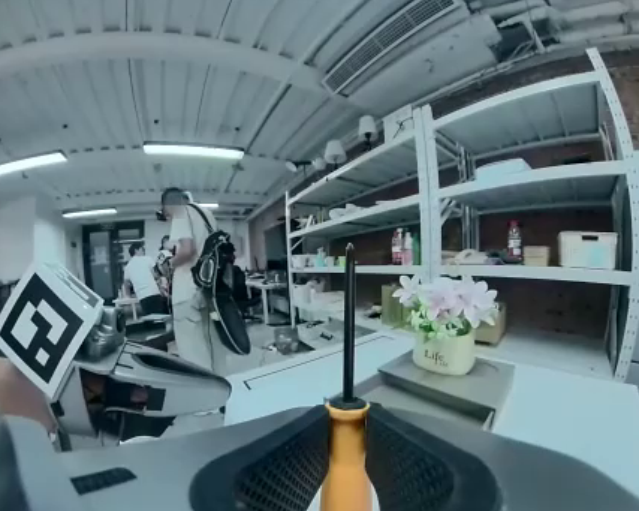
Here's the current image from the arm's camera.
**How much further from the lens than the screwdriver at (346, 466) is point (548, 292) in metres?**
0.95

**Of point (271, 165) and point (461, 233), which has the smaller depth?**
point (461, 233)

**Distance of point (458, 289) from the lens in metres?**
0.34

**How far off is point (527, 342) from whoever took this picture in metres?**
0.88

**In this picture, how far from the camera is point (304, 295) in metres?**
2.56

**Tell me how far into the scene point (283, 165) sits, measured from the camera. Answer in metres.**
4.07

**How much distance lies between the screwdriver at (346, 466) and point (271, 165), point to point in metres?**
4.38

